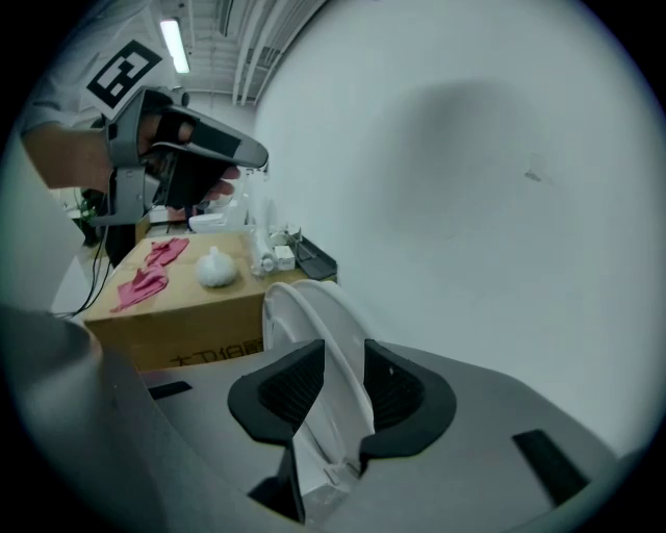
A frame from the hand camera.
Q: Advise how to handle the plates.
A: Grip the rim gently and avoid dropping them
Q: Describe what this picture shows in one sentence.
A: A fisheye view past two black gripper fingers shows white plates standing upright, a cardboard box with pink cloth and a round white object on top, and a person's hand holding a gripper device beside a white wall.
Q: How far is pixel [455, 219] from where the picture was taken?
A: It's about 22.4 centimeters away.
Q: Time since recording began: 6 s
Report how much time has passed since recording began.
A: 6 s
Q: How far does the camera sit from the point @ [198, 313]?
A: 30.6 centimeters from the camera.
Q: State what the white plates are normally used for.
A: Serving food
